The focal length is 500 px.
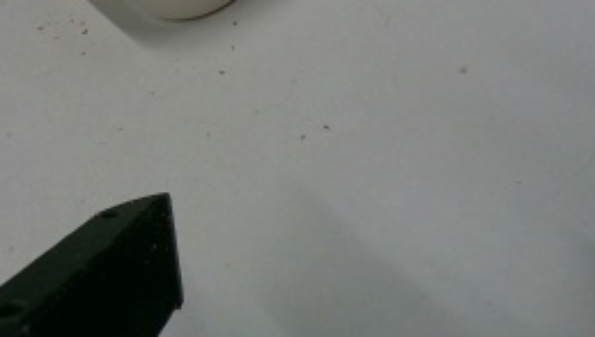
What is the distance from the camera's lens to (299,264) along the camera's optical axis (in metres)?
0.123

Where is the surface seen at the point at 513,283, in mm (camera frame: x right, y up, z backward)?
(48, -26, -105)

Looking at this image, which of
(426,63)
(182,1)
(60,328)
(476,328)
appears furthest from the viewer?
(182,1)

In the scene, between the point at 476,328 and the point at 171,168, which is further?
the point at 171,168

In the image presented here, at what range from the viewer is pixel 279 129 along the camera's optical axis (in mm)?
148

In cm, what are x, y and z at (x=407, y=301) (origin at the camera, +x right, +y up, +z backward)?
(2.5, -3.0, -11.0)

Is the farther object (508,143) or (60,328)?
(508,143)

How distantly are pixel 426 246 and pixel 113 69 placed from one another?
0.415ft

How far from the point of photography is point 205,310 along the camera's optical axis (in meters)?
0.124

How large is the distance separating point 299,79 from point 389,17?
36mm

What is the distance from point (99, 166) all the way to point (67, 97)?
3.7cm

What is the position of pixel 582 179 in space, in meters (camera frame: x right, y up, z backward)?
(0.069, -0.003, -0.112)

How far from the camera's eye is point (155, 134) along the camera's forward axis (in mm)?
161

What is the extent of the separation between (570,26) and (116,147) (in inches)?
5.59

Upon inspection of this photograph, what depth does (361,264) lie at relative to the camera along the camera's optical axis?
0.118 m

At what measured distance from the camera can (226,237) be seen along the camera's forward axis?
13.3 centimetres

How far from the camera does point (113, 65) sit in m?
0.185

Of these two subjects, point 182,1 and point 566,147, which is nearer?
point 566,147

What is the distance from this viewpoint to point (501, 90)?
133 mm

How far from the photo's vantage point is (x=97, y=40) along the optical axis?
0.196m

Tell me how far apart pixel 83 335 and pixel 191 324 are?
0.185 ft

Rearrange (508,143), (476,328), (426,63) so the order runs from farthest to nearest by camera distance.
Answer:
(426,63) > (508,143) > (476,328)

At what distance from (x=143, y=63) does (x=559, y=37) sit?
13.6cm
